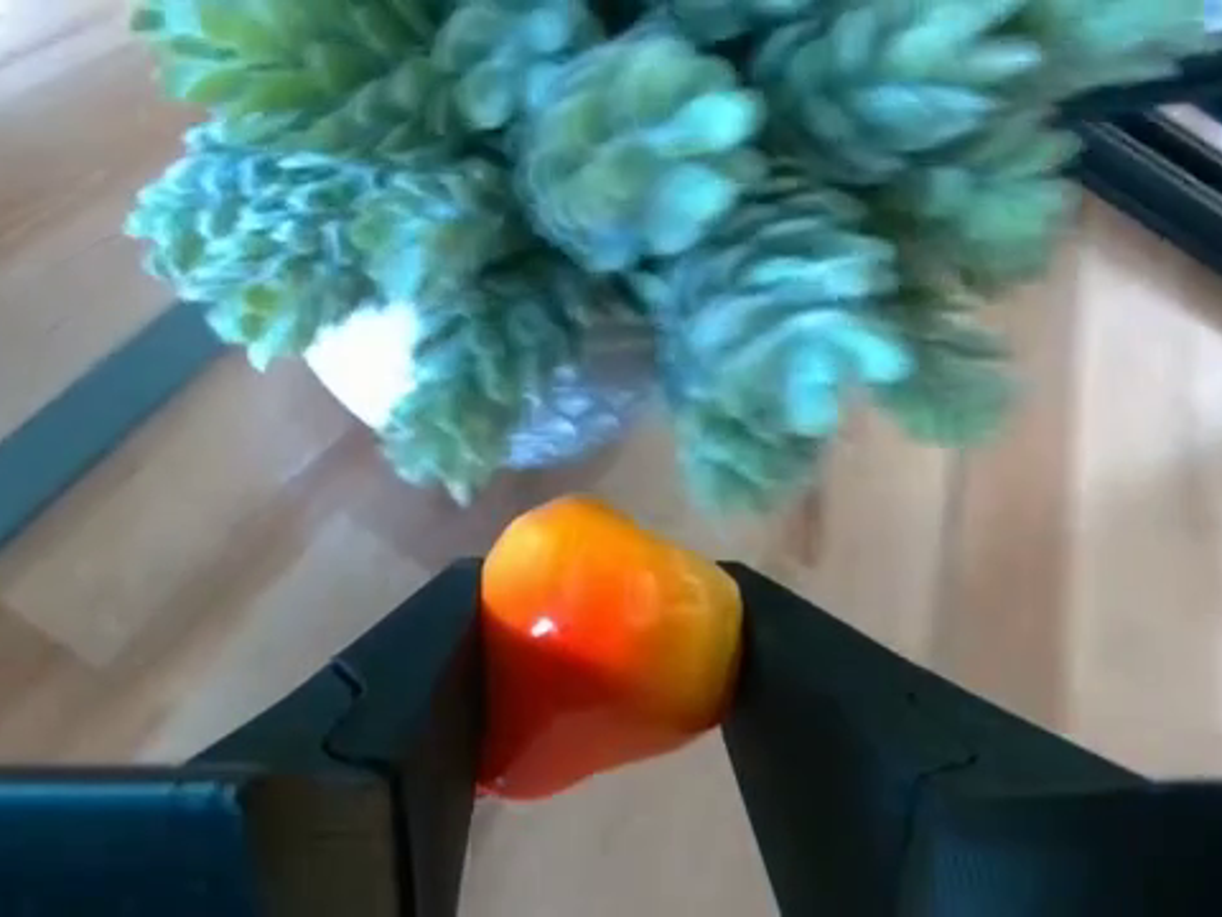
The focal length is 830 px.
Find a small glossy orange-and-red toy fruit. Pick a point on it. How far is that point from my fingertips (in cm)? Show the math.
Where the fingertips would meet: pixel (593, 609), depth ≈ 11.0 cm
Small glossy orange-and-red toy fruit: pixel (609, 612), depth ≈ 8.4 cm
Ahead = object depth − fingertip depth = 8.4 − 11.0 = -2.6 cm
Right of the fingertips ≈ -0.1 cm
Down from the fingertips ≈ -0.4 cm
Straight-line distance = √(ahead² + right² + down²) = √((-2.6)² + (-0.1)² + (-0.4)²) = 2.6 cm
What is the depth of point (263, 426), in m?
0.17
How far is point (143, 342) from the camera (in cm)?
17.3
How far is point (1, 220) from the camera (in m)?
0.18
